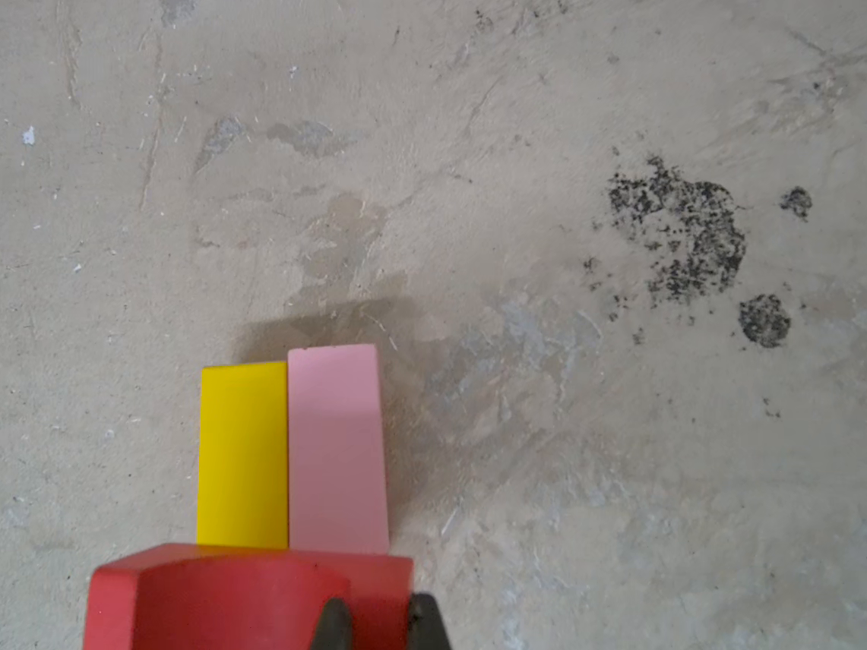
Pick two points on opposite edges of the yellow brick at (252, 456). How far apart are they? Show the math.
True span ≈ 2.8 cm
Opposite edges: (198, 456), (287, 456)
Apparent span = 287 − 198 = 89 px
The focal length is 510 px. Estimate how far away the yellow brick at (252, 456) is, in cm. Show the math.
Distance = focal length × true span ÷ apparent span = 510 × 2.8 ÷ 89 = 16.0 cm
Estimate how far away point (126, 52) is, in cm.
23.5
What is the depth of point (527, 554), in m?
0.18
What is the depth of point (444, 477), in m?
0.18
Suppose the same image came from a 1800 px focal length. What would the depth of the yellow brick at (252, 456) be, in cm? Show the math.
Distance = focal length × true span ÷ apparent span = 1800 × 2.8 ÷ 89 = 56.6 cm
